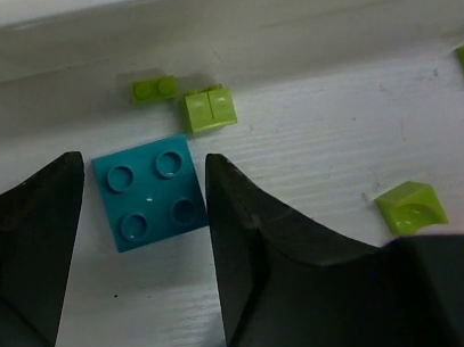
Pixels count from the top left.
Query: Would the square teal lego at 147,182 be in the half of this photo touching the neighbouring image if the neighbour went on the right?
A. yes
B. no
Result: B. no
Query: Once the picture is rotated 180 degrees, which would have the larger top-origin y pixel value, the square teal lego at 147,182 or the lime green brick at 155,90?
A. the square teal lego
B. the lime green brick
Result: B. the lime green brick
